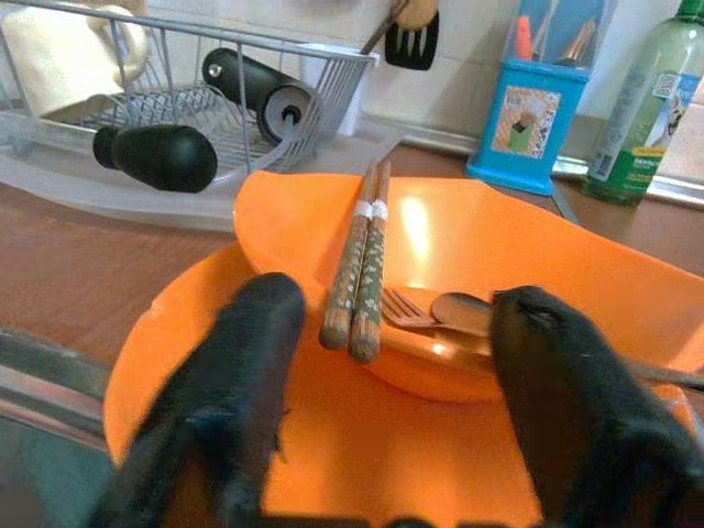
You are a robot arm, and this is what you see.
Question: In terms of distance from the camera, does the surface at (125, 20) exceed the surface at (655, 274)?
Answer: Yes

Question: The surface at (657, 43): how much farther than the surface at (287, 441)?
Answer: Around 35.4 centimetres

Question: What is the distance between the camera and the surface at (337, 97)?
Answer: Around 48.9 centimetres

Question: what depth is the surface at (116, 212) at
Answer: Around 28.8 centimetres

